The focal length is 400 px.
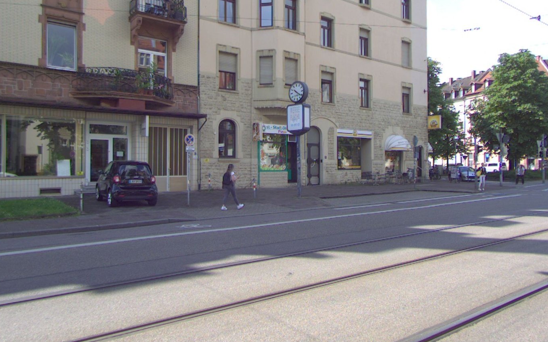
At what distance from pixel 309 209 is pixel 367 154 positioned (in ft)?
51.5

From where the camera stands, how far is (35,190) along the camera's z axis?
49.0ft

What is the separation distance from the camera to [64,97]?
15.6 m

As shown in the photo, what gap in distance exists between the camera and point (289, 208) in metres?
14.6

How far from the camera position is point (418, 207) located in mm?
14535

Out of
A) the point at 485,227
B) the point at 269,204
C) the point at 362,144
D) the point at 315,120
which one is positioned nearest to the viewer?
the point at 485,227

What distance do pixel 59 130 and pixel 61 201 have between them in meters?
10.2

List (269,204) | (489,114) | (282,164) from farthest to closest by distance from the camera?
(489,114) → (282,164) → (269,204)

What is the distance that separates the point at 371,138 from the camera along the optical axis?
94.5 feet

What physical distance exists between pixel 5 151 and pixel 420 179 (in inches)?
1045

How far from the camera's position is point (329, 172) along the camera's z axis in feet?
85.0

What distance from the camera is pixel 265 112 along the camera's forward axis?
22.1m

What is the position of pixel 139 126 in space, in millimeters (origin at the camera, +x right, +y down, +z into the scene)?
(-6135, -1960, 17538)

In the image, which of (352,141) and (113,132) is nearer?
(113,132)

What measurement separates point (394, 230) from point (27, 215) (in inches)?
365

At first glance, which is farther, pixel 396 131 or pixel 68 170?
pixel 396 131

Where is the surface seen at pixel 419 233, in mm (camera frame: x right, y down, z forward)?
(3051, 1251, 8758)

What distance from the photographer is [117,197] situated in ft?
42.1

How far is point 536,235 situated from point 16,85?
16.9 metres

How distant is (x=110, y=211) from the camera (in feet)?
37.3

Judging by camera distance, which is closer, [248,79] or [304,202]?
[304,202]

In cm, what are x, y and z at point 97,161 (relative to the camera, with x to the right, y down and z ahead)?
(-1007, -52, 2166)

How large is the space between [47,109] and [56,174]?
2550mm
